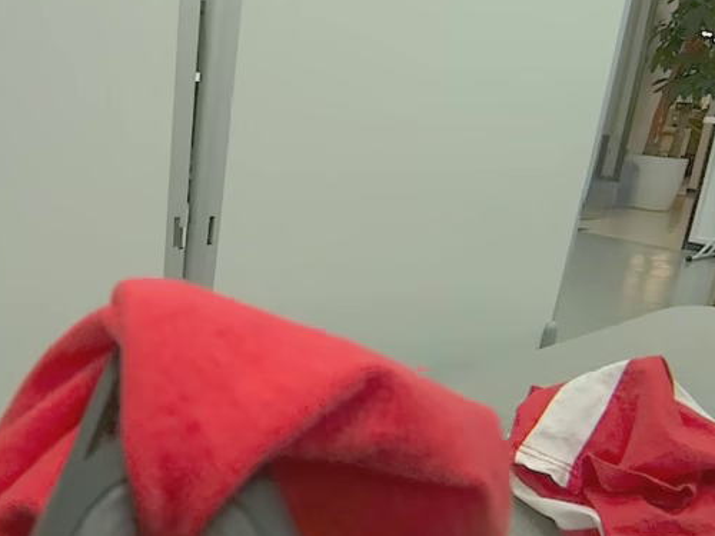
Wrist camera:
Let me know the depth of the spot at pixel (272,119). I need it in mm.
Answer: 861 mm
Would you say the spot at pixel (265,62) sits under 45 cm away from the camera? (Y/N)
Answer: N
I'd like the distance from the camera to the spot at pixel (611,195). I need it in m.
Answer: 5.510 m
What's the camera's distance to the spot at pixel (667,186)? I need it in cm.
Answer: 532.5 cm
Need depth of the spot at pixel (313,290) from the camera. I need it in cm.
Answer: 99.6 cm
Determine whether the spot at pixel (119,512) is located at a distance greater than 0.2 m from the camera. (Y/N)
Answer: N
